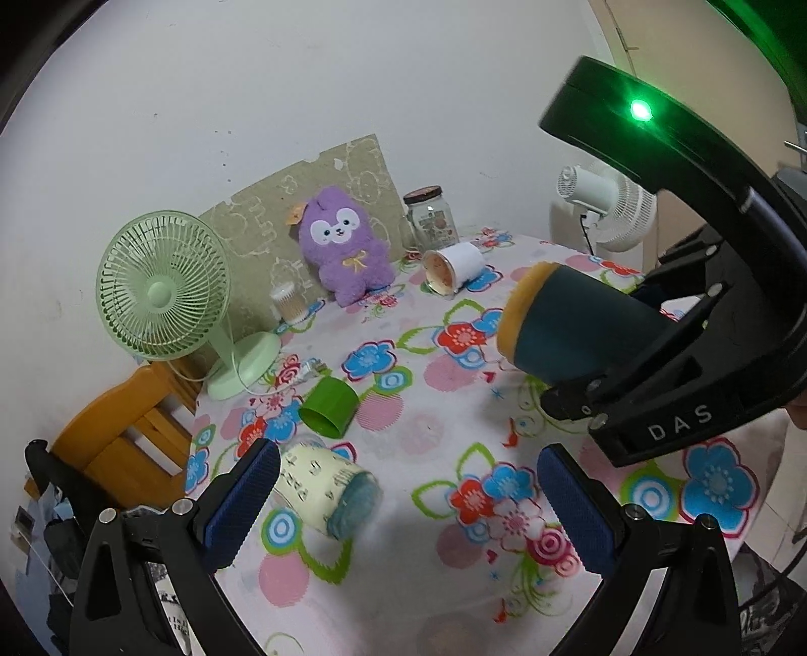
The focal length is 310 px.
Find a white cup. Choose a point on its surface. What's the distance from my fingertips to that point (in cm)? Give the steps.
Where the fingertips would meet: pixel (405, 433), depth ≈ 13.1 cm
White cup: pixel (454, 268), depth ≈ 42.2 cm
Ahead = object depth - fingertip depth = 42.2 - 13.1 = 29.1 cm
Right of the fingertips ≈ 6.8 cm
Down from the fingertips ≈ -15.3 cm
Total distance = √(ahead² + right² + down²) = √(29.1² + 6.8² + (-15.3)²) = 33.6 cm
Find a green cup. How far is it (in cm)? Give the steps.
Position in the image: (331, 406)
Opposite edges: (308, 393), (351, 420)
Size in pixels = √((351 - 308)² + (420 - 393)²) = 51 px
Physical size ≈ 5.3 cm
Distance from the camera = focal length · physical size / size in pixels = 310 · 5.3 / 51 = 32.2 cm
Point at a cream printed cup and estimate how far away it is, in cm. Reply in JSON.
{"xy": [323, 495], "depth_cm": 19.3}
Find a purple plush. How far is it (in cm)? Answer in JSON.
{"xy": [346, 248], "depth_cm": 51.1}
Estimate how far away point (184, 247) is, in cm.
31.5
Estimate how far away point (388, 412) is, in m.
0.319
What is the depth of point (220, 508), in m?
0.067
